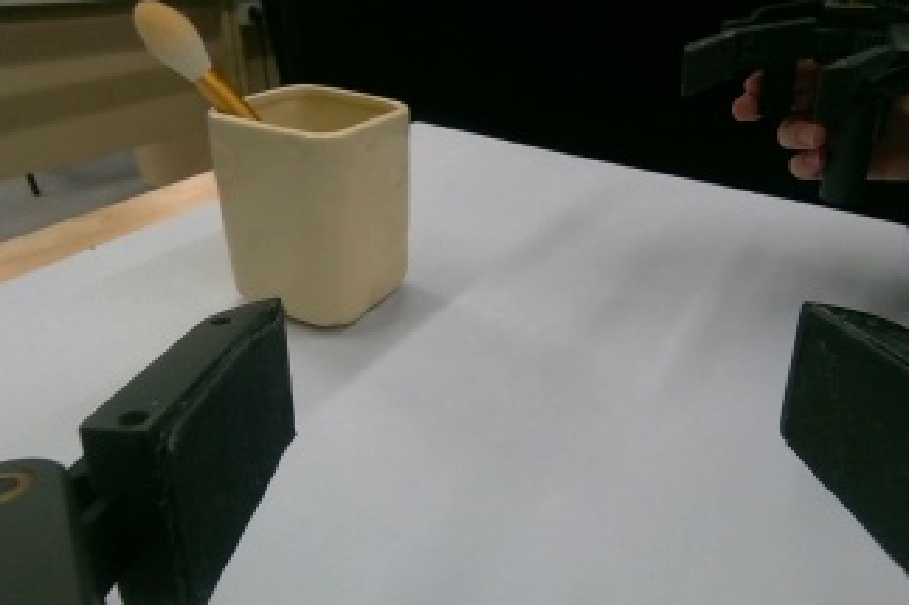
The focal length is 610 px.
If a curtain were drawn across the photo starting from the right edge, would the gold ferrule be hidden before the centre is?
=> no
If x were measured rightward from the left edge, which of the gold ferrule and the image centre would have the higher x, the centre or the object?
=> the centre
